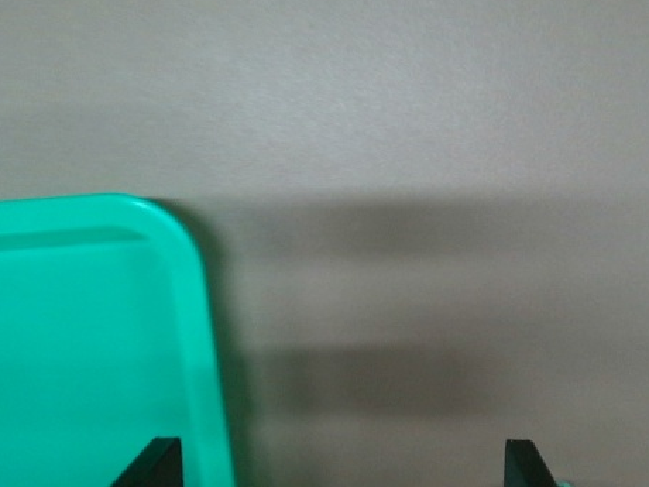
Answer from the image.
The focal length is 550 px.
the green tray located at (69, 350) forward separation from the gripper tips along the gripper's pointing direction (mm) ... 111
the green tray located at (69, 350) lateral offset from the fingertips (mm) ... left by 147
